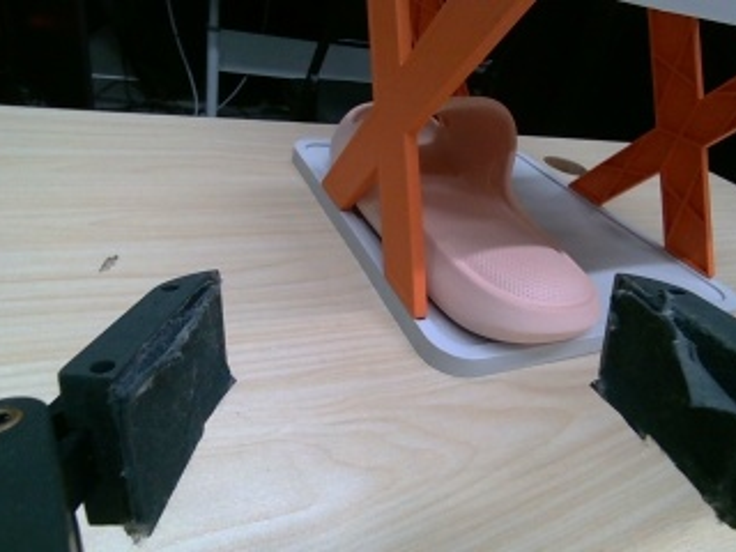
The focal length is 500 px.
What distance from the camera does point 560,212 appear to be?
1.301 feet

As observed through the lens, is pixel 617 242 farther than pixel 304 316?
Yes

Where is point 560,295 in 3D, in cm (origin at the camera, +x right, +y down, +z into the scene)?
(9.3, 0.9, 24.0)

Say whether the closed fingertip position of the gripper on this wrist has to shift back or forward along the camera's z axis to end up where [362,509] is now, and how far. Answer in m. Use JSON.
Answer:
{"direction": "forward", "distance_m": 0.060}

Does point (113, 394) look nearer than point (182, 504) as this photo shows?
Yes

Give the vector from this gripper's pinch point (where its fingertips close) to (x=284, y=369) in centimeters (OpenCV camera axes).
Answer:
(-4.7, 3.3, 10.6)

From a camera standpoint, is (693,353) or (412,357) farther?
(412,357)

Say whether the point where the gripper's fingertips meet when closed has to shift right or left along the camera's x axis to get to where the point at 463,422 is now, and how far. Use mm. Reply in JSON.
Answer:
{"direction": "right", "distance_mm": 30}

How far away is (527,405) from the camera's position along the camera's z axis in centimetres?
22.9

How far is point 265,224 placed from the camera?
1.032 feet

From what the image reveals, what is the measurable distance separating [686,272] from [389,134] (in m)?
0.24

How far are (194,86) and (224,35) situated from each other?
0.885ft

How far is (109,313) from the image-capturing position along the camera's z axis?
0.23 m

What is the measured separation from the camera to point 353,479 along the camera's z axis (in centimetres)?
18.2

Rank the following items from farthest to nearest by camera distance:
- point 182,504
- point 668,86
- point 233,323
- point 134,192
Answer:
point 668,86, point 134,192, point 233,323, point 182,504

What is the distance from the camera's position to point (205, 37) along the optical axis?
6.049 feet

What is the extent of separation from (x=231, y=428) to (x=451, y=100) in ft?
0.78

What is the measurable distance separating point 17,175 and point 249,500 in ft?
0.86

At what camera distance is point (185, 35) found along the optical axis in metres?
1.91

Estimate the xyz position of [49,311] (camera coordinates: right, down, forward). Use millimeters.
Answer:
(-140, 16, 220)

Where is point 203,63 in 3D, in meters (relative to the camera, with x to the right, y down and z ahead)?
(-0.640, -0.829, 1.944)

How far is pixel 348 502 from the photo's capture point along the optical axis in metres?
0.17

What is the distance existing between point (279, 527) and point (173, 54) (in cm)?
215.7

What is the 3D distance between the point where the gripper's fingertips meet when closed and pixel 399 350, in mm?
133

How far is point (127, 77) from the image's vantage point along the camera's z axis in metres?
2.04

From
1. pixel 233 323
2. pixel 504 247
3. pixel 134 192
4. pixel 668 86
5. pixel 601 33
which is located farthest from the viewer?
pixel 601 33

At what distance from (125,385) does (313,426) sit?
0.467 ft
